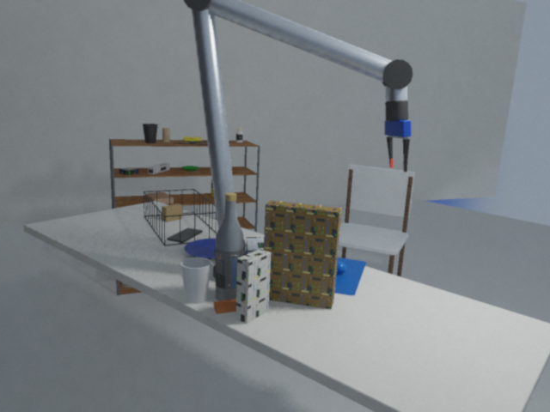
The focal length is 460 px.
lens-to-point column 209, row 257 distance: 1.6 metres
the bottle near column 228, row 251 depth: 1.3 metres
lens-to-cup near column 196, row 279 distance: 1.3 metres
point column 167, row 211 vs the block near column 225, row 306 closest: The block near column 225, row 306
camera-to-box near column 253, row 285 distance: 1.2 metres
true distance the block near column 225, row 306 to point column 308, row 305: 0.2 metres
